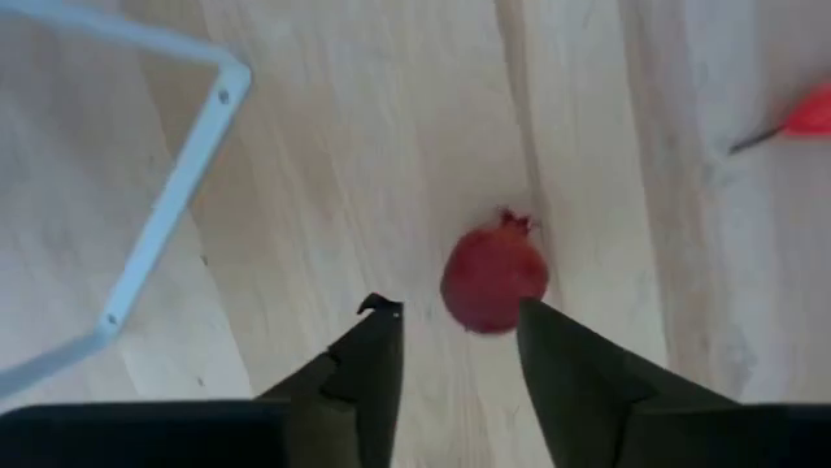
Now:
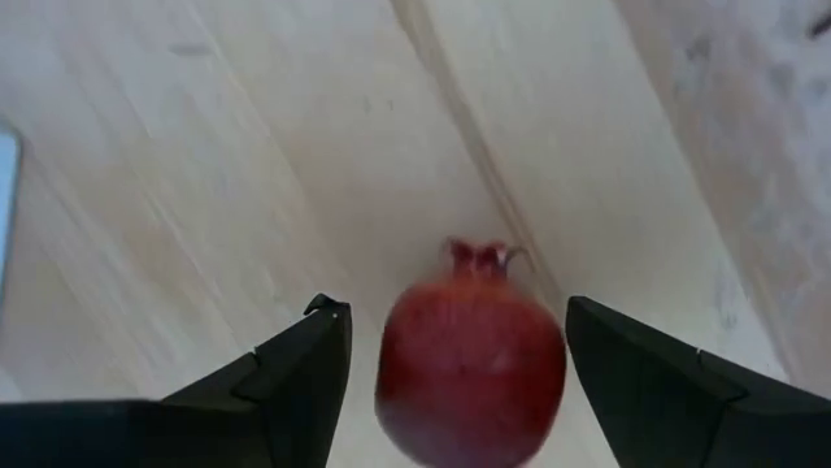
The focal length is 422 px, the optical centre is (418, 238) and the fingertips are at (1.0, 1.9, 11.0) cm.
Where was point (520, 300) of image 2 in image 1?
[532, 250]
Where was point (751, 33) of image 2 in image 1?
[700, 141]
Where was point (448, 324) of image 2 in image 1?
[492, 251]
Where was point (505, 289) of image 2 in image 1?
[527, 241]
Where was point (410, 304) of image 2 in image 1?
[475, 235]
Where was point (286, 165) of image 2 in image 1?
[415, 142]
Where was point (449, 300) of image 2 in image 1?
[495, 240]
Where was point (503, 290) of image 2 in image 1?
[525, 241]
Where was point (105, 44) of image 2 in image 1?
[327, 35]
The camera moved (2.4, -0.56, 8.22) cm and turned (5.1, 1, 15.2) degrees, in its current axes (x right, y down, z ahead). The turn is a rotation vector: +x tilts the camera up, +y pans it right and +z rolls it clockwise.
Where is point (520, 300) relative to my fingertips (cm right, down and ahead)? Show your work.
In image 1: (532, 250)
Lens distortion: small
With the camera's turn undone = (532, 250) rotated by (-5.1, -1, -15.2) degrees = (529, 258)
Parallax in y = 258 − 300 = -42 px
Pixels from centre = 258 − 238 = 20 px
Depth = (focal length × move down − pixels from centre × move ahead) / parallax = (422 × (-0.56) − 20 × 8.22) / (-42) = (-236.32 − 164.4) / (-42) = -400.72 / (-42) = 9.5 cm
Right of the camera = (x − centre x) × depth / focal length = (520 − 418) × 9.5 / 422 = 2.3 cm
Down from the camera = (y − centre y) × depth / focal length = (300 − 238) × 9.5 / 422 = 1.4 cm
From the fingertips = (right, down, depth) − fingertips = (2.3, 1.4, 9.5) − (1.0, 1.9, 11.0) = (1.3, -0.5, -1.5) cm
Between the fingers? yes
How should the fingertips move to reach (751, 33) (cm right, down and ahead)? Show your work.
In image 1: (700, 141)
Lens distortion: small
With the camera's turn undone = (700, 141) rotated by (-5.1, -1, -15.2) degrees = (654, 114)
Parallax in x = 654 − 751 = -97 px
Pixels from centre = 654 − 418 = 236 px
Depth = (focal length × move right − pixels from centre × move ahead) / parallax = (422 × 2.4 − 236 × 8.22) / (-97) = (1012.8 − 1939.92) / (-97) = -927.12 / (-97) = 9.6 cm
Right of the camera = (x − centre x) × depth / focal length = (751 − 418) × 9.6 / 422 = 7.6 cm
Down from the camera = (y − centre y) × depth / focal length = (33 − 238) × 9.6 / 422 = -4.7 cm
From the fingertips = (right, down, depth) − fingertips = (7.6, -4.7, 9.6) − (1.0, 1.9, 11.0) = (6.6, -6.6, -1.4) cm
Between the fingers? no
